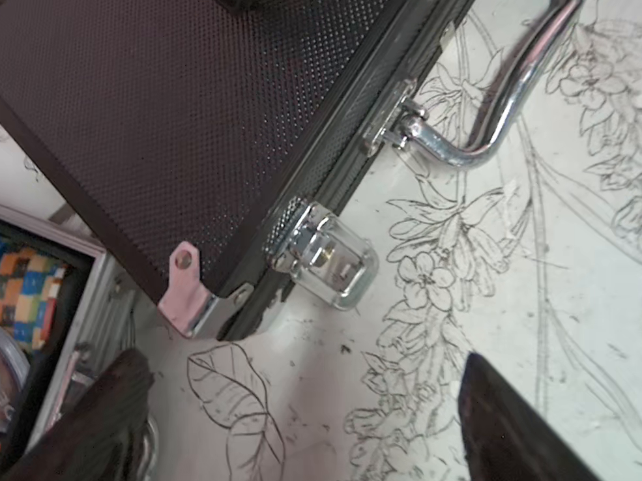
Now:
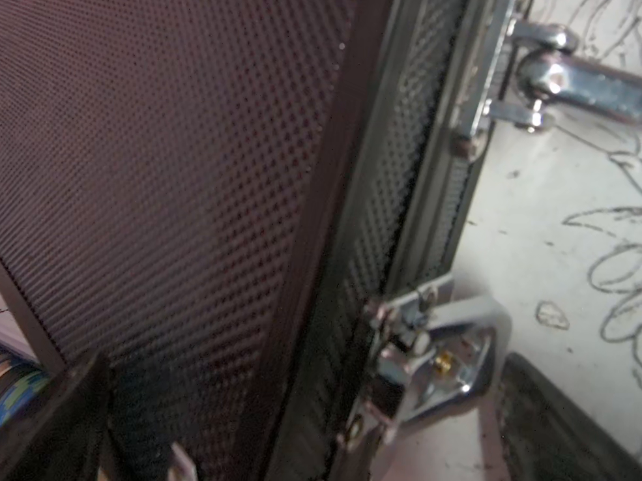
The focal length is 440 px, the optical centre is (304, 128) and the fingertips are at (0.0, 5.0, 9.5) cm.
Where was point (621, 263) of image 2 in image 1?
[405, 226]
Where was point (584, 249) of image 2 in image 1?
[392, 216]
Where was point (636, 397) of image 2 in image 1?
[392, 289]
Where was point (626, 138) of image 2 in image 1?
[425, 169]
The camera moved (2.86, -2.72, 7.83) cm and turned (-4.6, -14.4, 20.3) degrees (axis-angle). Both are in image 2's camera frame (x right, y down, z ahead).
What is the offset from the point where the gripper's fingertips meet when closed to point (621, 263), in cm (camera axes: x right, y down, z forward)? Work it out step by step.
Same point in image 1: (405, 226)
Lens distortion: small
Without the rotation = (405, 226) rotated by (4.6, 14.4, -20.3) degrees = (552, 133)
Parallax in y = 133 - 263 = -130 px
Pixels from centre = 133 - 128 = 5 px
Depth = (focal length * move down - pixels from centre * move ahead) / parallax = (440 * (-2.72) - 5 * 7.83) / (-130) = (-1196.8 - 39.15) / (-130) = -1235.95 / (-130) = 9.5 cm
Right of the camera = (x - centre x) * depth / focal length = (621 - 304) * 9.5 / 440 = 6.8 cm
Down from the camera = (y - centre y) * depth / focal length = (263 - 128) * 9.5 / 440 = 2.9 cm
Offset = (right, down, depth) - fingertips = (6.8, 2.9, 9.5) - (0.0, 5.0, 9.5) = (6.8, -2.1, 0.0) cm
Between the fingers? no
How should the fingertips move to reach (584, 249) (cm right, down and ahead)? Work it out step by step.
Same point in image 1: (392, 216)
Lens distortion: small
Without the rotation = (392, 216) rotated by (4.6, 14.4, -20.3) degrees = (534, 127)
Parallax in y = 127 - 249 = -122 px
Pixels from centre = 127 - 128 = -1 px
Depth = (focal length * move down - pixels from centre * move ahead) / parallax = (440 * (-2.72) - (-1) * 7.83) / (-122) = (-1196.8 - (-7.83)) / (-122) = -1188.97 / (-122) = 9.7 cm
Right of the camera ≈ 6.2 cm
Down from the camera ≈ 2.5 cm
Offset = (right, down, depth) - fingertips = (6.2, 2.5, 9.7) - (0.0, 5.0, 9.5) = (6.2, -2.5, 0.2) cm
Between the fingers? no
